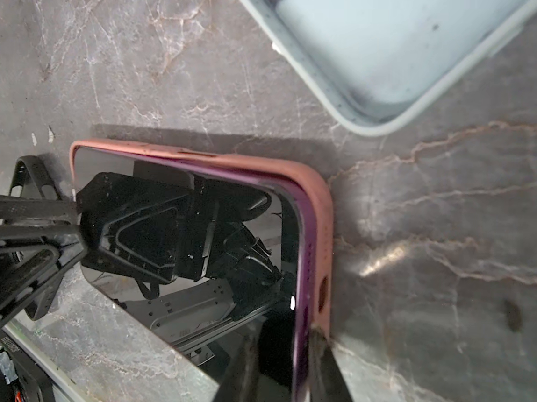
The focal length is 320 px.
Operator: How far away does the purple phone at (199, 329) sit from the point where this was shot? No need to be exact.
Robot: 12 cm
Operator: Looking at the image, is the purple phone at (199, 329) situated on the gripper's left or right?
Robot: left
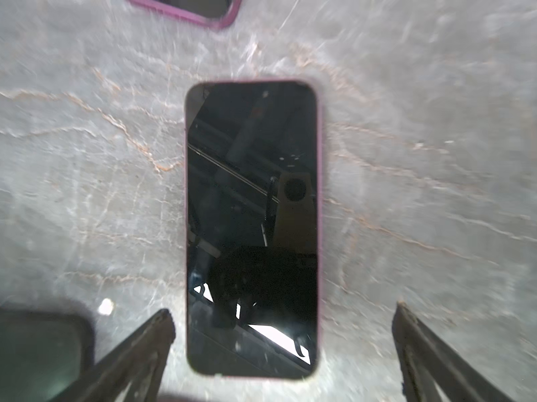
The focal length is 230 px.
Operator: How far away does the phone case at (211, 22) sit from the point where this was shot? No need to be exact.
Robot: 12 cm
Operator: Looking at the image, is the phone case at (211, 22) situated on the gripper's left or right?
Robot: left
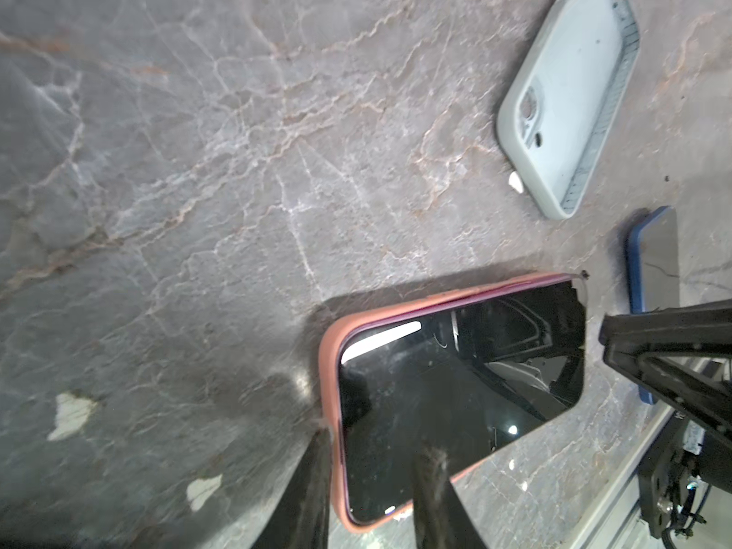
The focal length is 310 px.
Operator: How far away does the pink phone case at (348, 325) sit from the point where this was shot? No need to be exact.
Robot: 10 cm
